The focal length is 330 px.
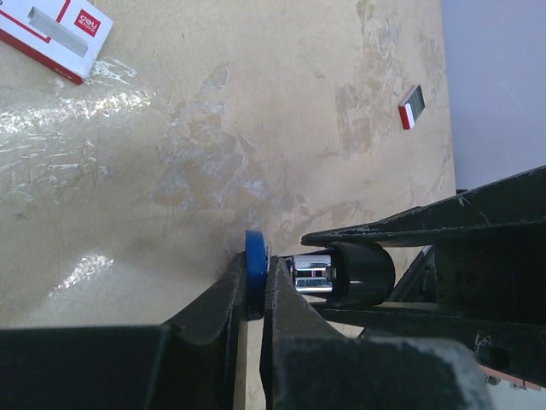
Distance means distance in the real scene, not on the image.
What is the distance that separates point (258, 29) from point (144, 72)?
0.113 m

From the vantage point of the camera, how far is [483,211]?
0.421ft

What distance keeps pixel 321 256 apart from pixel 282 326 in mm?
72

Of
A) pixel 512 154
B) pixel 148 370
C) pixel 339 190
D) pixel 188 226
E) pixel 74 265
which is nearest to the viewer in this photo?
pixel 148 370

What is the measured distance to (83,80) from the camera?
174 mm

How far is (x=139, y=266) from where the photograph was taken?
0.210 m

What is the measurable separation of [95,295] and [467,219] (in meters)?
0.196

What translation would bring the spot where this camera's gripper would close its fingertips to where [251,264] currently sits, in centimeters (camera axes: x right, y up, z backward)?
(-0.2, 0.4, 2.6)

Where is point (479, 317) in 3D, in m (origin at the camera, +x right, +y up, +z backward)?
(0.077, -0.042, -0.126)

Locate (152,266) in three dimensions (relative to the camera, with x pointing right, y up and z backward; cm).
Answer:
(-8.2, -3.9, -21.6)

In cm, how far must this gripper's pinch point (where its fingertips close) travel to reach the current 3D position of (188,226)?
10.3

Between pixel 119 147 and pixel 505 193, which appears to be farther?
pixel 119 147

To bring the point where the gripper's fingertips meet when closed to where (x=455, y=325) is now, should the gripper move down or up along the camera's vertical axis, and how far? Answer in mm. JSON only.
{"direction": "down", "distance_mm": 21}

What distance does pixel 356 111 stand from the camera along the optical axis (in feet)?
1.282

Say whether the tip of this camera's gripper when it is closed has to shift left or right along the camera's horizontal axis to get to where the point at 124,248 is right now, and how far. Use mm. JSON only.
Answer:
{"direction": "left", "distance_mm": 86}

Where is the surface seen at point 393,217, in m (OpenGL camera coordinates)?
(0.051, -0.004, -0.148)

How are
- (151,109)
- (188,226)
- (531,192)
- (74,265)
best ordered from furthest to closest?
(188,226) → (151,109) → (74,265) → (531,192)

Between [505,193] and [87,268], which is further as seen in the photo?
[87,268]

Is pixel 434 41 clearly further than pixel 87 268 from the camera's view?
Yes

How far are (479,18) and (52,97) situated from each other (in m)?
0.683

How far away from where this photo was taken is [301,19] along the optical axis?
313 mm

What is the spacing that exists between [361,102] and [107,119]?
296 mm

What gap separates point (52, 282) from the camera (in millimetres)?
175

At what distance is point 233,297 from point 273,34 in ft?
0.850

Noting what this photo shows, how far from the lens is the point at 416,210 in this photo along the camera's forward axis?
0.143 metres

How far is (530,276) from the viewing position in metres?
0.131

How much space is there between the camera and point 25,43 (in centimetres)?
15.5
